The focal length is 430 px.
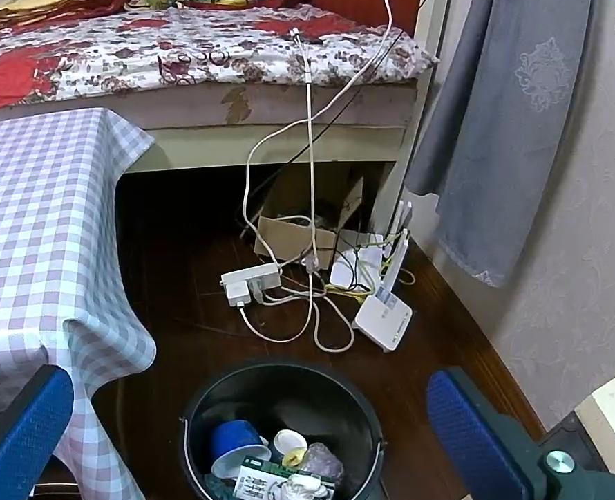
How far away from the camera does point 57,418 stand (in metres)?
0.088

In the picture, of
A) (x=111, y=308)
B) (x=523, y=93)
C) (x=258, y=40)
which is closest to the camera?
(x=111, y=308)

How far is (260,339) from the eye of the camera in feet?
2.873

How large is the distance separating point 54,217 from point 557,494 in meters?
0.473

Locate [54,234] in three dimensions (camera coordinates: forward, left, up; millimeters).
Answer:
(379, 257, 16)

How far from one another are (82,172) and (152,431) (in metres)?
0.462

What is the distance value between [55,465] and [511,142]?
81.1cm

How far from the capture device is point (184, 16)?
1.105m

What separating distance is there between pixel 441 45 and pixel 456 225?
494 millimetres

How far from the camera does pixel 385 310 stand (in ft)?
3.079

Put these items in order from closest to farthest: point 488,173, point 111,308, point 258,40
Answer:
1. point 111,308
2. point 488,173
3. point 258,40

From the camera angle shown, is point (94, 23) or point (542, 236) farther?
point (94, 23)

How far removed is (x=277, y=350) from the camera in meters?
0.859

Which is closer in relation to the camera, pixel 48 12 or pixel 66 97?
pixel 66 97

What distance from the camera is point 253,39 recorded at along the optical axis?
81.3 cm

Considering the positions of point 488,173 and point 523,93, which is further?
point 488,173

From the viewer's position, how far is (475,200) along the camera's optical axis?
2.020 feet

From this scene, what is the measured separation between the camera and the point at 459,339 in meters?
0.925

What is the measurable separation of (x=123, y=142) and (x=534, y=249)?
2.602ft

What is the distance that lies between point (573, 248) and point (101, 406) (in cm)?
83.2

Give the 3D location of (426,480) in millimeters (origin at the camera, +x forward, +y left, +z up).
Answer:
(673, -229, -417)

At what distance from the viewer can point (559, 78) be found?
467mm

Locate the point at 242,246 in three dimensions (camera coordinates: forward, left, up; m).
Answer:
(1.101, 0.169, 0.009)
